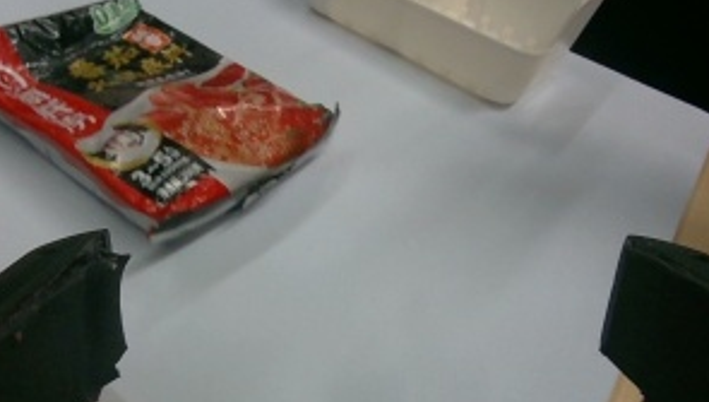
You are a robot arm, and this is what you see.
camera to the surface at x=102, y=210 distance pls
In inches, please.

10.1

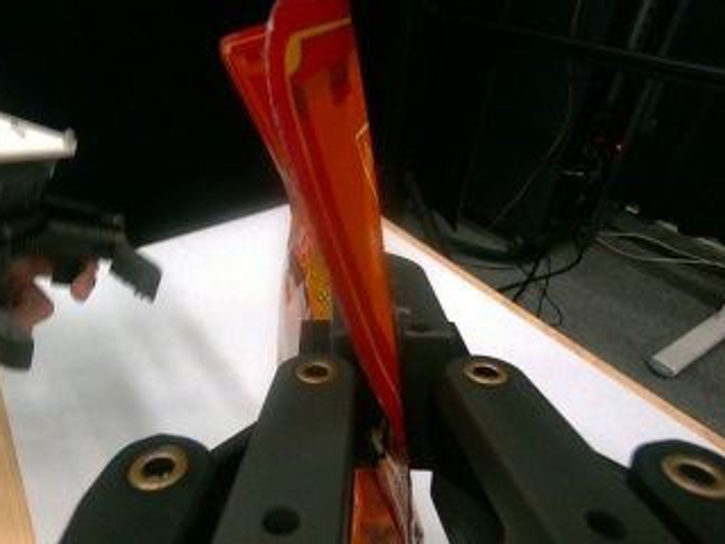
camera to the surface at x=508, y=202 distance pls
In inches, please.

66.7

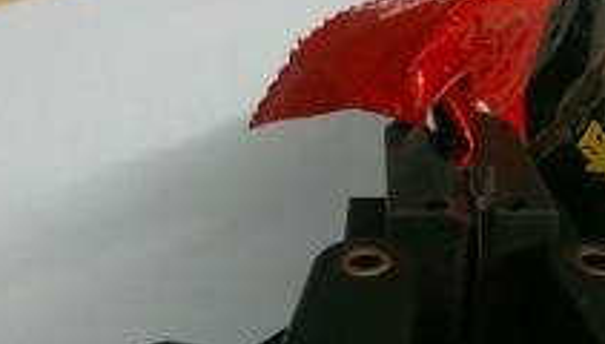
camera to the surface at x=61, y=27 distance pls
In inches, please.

9.8

